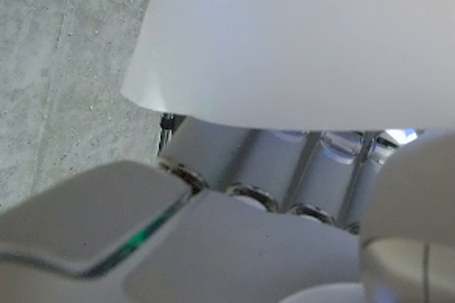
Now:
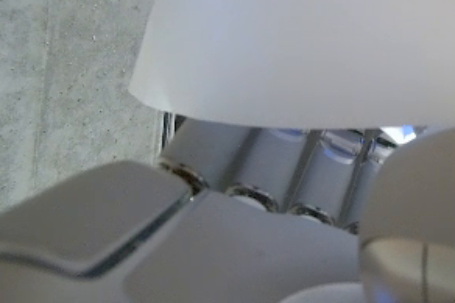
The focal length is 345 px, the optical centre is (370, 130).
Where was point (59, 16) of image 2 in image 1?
[60, 91]
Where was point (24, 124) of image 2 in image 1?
[13, 197]
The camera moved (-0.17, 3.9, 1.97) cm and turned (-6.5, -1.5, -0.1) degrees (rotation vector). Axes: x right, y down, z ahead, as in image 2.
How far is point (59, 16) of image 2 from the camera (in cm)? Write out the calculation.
In image 1: (60, 91)
Lens distortion: small, but non-square pixels can throw off triangulation
Depth: about 51.3 cm
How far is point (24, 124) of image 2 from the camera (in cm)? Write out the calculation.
In image 1: (13, 197)
Lens distortion: small, but non-square pixels can throw off triangulation
Depth: about 50.1 cm
